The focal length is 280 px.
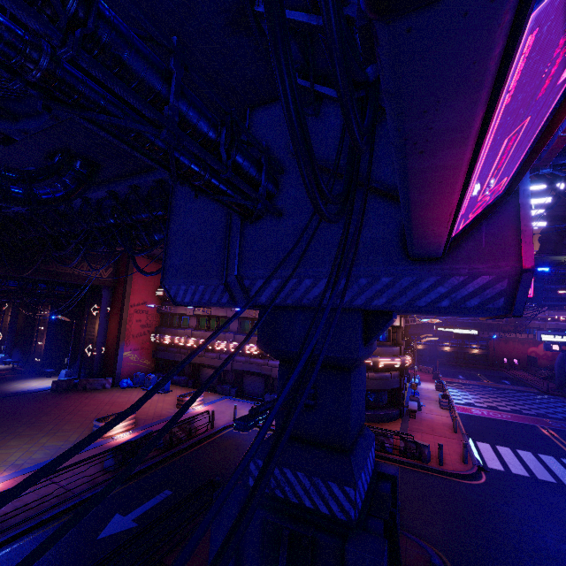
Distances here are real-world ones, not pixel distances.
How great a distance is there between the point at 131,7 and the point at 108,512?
14.2 metres

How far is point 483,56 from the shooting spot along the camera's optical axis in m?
1.31

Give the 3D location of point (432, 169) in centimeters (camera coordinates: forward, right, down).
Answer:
(227, 120, -91)

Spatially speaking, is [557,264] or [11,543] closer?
[11,543]

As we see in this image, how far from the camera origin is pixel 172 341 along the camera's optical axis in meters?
28.0

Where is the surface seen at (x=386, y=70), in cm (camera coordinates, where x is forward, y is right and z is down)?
(143, 52, -107)

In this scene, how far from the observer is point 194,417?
17.0 metres

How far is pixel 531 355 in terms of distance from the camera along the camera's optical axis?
173 ft

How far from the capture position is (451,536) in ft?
32.7

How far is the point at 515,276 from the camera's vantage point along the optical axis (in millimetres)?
4824

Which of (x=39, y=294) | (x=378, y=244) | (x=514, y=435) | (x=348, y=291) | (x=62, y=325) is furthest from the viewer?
(x=62, y=325)

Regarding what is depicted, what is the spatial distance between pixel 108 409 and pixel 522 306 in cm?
2415

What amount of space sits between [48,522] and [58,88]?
13246 mm

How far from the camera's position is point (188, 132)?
457 centimetres

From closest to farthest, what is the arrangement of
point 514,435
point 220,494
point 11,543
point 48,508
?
point 220,494, point 11,543, point 48,508, point 514,435

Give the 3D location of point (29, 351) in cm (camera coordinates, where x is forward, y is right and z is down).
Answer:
(3281, -2938, 795)

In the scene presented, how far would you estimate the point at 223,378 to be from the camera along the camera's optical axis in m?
26.2

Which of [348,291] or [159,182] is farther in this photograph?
[159,182]

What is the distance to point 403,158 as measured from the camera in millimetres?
2154

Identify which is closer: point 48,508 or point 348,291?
point 348,291

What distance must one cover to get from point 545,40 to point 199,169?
455 centimetres

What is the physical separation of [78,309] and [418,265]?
34.6 meters

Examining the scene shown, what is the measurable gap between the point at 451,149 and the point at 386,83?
2.68ft
